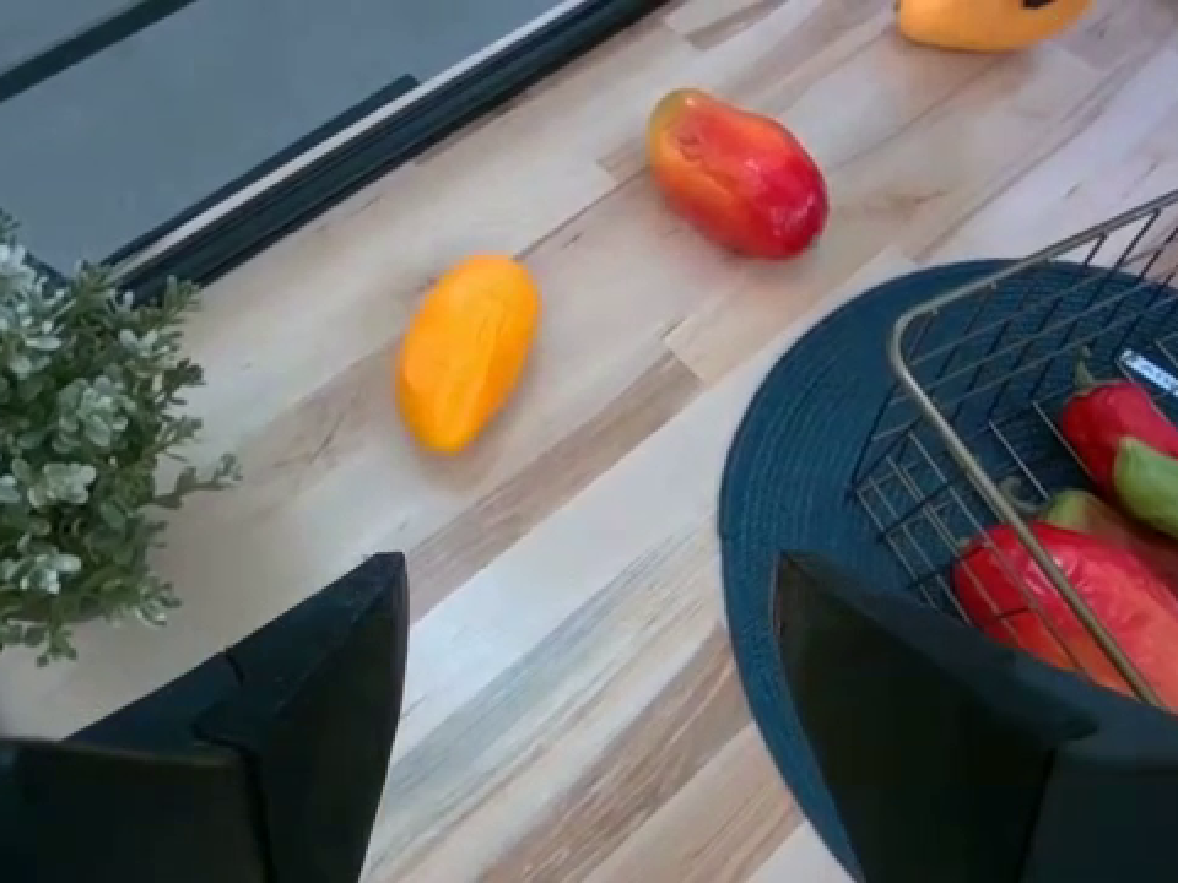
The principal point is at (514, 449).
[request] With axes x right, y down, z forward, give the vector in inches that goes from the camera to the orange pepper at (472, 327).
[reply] [-0.8, -2.3, 15.0]
